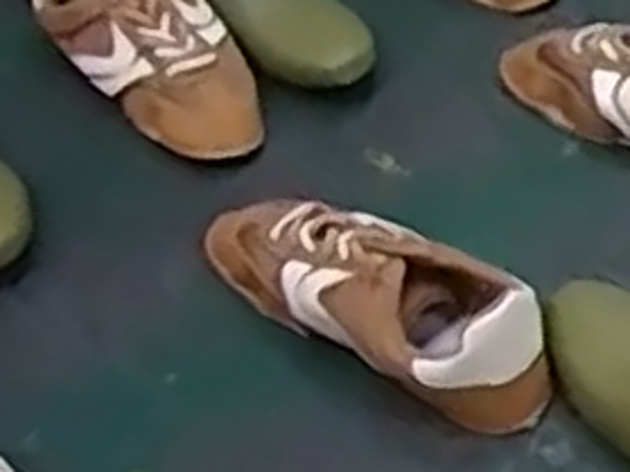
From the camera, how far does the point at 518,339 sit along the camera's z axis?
2.561 ft

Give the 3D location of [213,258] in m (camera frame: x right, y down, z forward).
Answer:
(-0.064, 0.014, 0.904)

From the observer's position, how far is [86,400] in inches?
33.78

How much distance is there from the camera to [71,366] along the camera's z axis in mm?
870

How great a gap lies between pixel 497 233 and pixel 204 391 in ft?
0.763

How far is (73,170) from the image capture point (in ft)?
3.229

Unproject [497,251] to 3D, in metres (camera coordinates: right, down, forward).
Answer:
(0.121, 0.010, 0.944)

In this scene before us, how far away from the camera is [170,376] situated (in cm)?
85.6

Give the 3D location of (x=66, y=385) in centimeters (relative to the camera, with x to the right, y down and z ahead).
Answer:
(-14.9, 9.0, 86.5)

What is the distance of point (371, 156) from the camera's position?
981mm

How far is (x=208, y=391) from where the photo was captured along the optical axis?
848 millimetres

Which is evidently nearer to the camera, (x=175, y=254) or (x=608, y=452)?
(x=608, y=452)

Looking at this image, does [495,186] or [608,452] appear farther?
[495,186]

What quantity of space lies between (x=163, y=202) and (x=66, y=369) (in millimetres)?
148

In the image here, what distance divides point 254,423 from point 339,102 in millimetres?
293

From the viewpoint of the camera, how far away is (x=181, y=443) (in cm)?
82.4

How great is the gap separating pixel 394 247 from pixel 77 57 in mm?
326

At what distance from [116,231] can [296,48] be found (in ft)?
0.585

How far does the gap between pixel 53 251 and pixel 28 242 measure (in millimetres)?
17

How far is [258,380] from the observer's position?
84.8 cm
